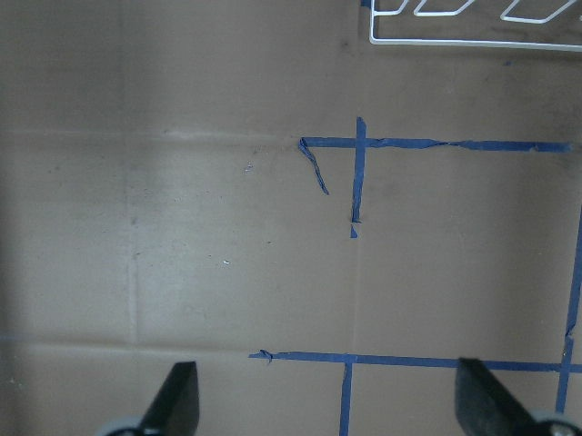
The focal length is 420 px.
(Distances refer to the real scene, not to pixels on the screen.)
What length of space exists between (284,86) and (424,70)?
14.4cm

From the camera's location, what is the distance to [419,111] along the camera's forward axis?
0.44m

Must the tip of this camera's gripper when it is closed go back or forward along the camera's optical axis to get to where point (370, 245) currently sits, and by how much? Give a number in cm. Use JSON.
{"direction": "forward", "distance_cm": 29.9}

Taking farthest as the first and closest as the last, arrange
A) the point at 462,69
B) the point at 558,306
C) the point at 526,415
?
the point at 558,306
the point at 462,69
the point at 526,415

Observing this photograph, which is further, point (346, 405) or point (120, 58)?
point (346, 405)

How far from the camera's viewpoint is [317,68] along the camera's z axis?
17.16 inches

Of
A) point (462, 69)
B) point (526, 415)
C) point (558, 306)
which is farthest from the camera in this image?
point (558, 306)

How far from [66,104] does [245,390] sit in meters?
0.38

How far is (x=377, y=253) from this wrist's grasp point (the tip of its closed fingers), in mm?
311

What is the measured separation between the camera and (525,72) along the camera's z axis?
0.43m

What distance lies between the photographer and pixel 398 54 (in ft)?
1.41

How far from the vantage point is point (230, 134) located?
17.72 inches

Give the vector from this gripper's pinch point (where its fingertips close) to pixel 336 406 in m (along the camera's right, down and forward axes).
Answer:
(0.039, 0.160, 0.327)

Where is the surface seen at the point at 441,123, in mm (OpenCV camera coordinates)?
(154, -98, 437)

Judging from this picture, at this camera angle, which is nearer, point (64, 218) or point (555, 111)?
point (555, 111)

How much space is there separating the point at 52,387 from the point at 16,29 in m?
0.41

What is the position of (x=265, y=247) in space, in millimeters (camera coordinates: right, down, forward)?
(-30, 32, 465)

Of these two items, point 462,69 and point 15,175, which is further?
point 15,175

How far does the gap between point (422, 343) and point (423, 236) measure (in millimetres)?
122

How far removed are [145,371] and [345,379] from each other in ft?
0.76

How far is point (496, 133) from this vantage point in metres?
0.44

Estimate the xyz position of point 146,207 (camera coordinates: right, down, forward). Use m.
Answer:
(-0.161, -0.012, 0.466)

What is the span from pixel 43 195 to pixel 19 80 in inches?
4.96

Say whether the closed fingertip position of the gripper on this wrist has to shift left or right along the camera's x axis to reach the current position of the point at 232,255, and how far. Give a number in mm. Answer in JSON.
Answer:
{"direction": "left", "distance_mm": 79}

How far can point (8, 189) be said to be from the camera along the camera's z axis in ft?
1.54

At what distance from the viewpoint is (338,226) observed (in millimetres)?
458

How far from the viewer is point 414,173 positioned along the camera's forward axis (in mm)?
446
